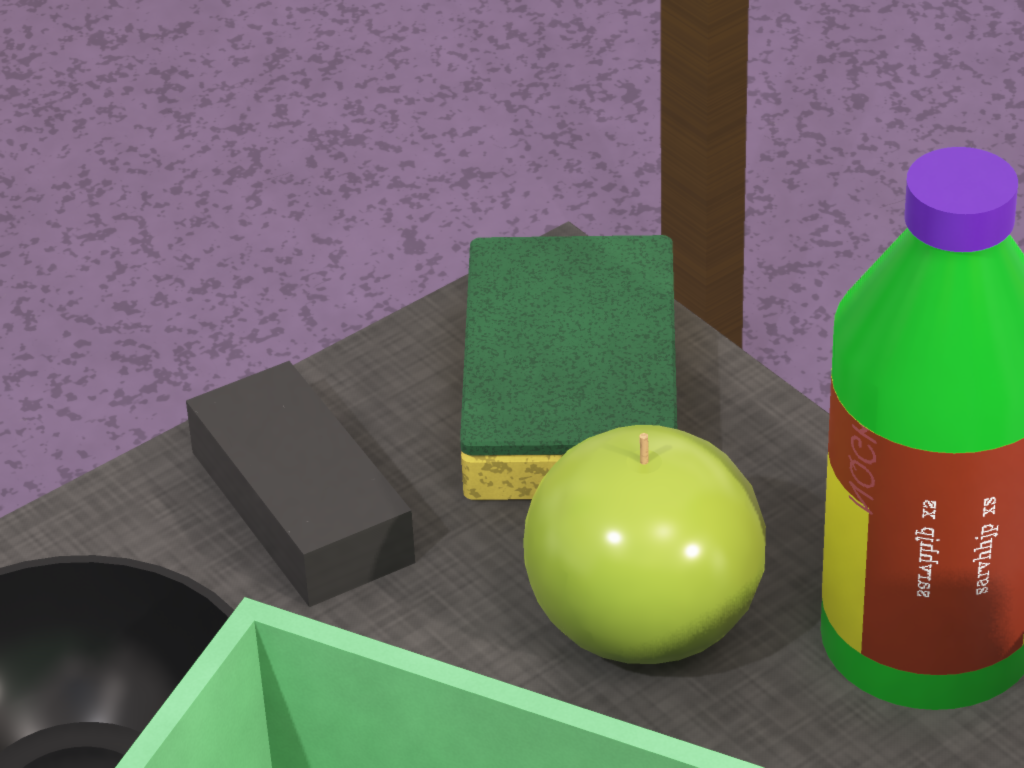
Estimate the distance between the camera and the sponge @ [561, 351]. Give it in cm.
105.1 centimetres.
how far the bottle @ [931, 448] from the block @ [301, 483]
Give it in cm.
21.8 centimetres.
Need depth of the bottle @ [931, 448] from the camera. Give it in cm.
89.3 centimetres.
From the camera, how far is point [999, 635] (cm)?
94.6 centimetres.
